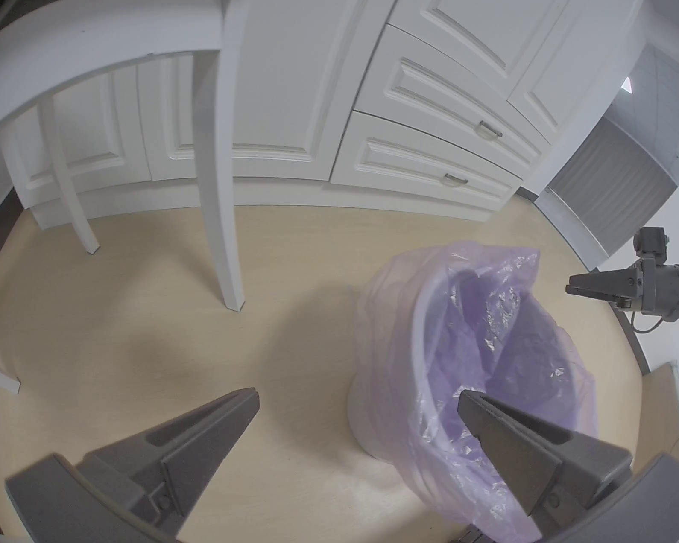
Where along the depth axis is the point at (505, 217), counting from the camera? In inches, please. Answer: It's 43.1 inches away.
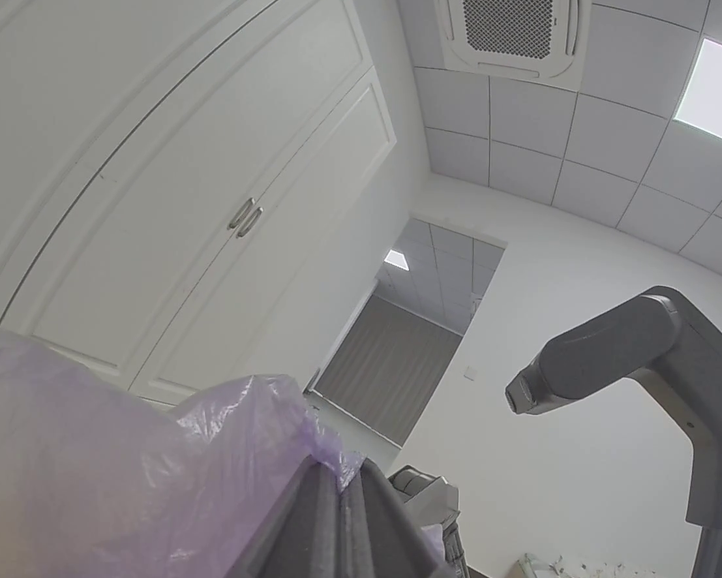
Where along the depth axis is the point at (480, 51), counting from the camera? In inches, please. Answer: It's 72.2 inches away.
